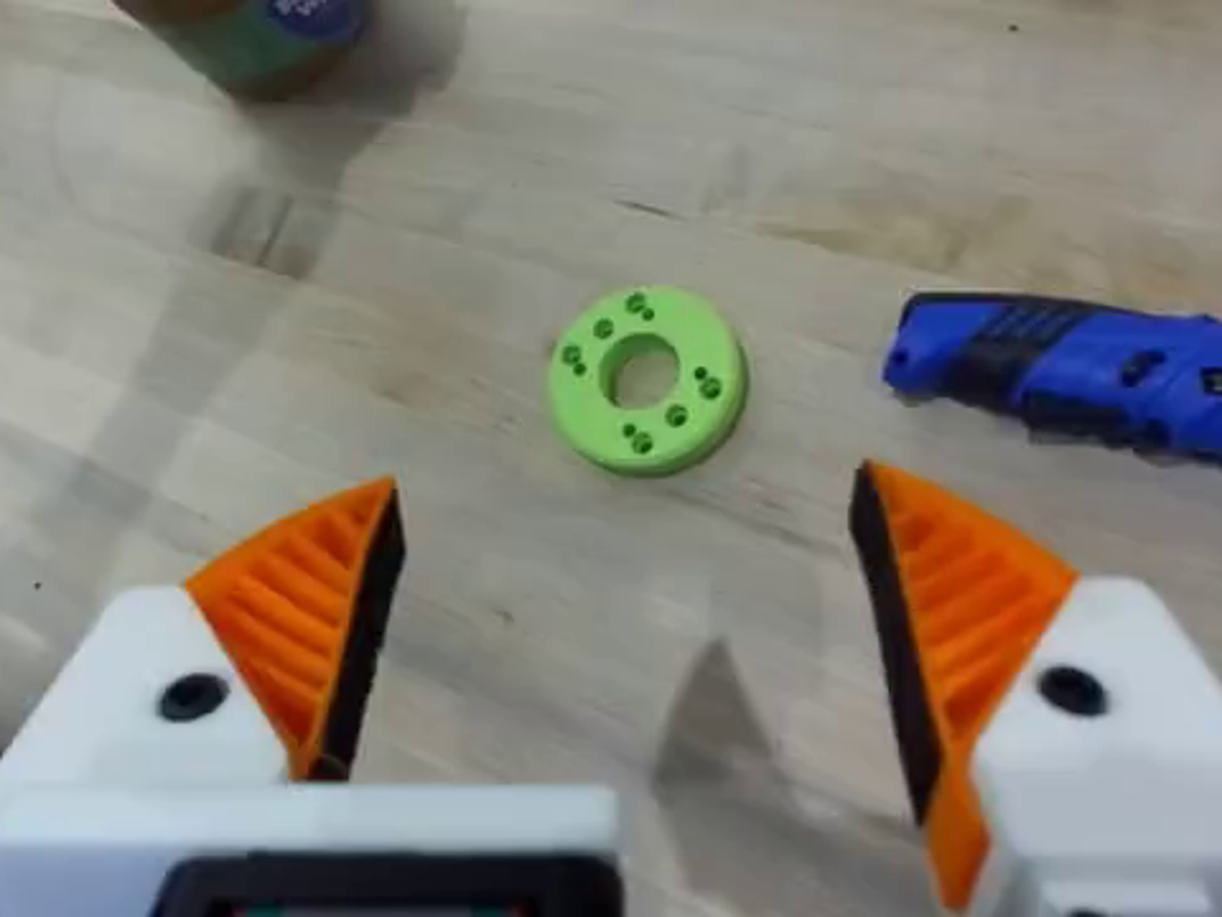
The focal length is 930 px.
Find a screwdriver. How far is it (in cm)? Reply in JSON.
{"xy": [1154, 413], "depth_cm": 33.6}
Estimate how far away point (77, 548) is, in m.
0.508
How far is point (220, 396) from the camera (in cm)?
51.3
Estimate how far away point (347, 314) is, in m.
0.505
